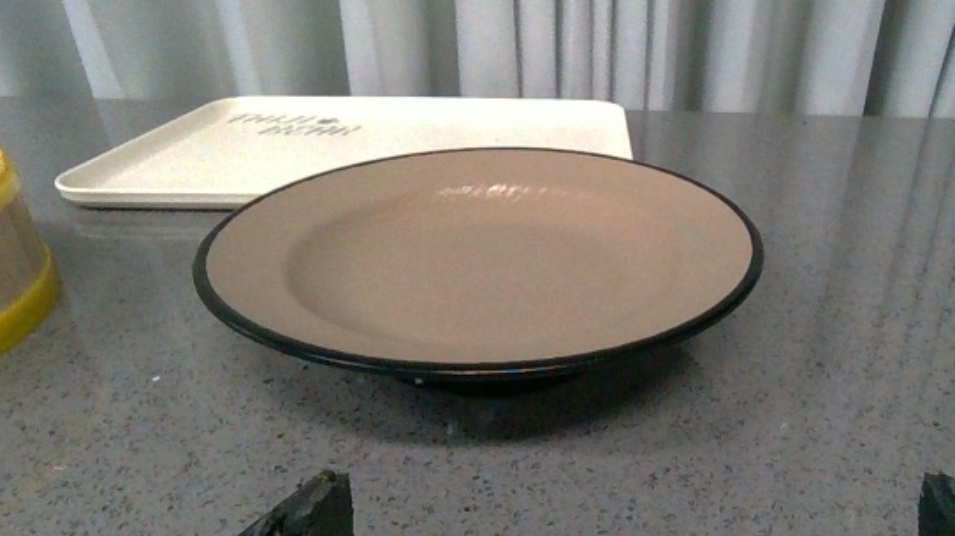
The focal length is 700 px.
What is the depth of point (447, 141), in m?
0.570
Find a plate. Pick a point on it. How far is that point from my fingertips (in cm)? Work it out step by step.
Where the fingertips would meet: pixel (618, 494), depth ~ 10.0 cm
Plate: pixel (477, 250), depth ~ 33.1 cm
Forward = object depth - fingertip depth = 33.1 - 10.0 = 23.1 cm
Right of the fingertips ~ -4.9 cm
Down from the fingertips ~ -6.3 cm
Total distance = sqrt(forward**2 + right**2 + down**2) = sqrt(23.1**2 + (-4.9)**2 + (-6.3)**2) = 24.4 cm
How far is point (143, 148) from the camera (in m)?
0.523
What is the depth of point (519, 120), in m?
0.630
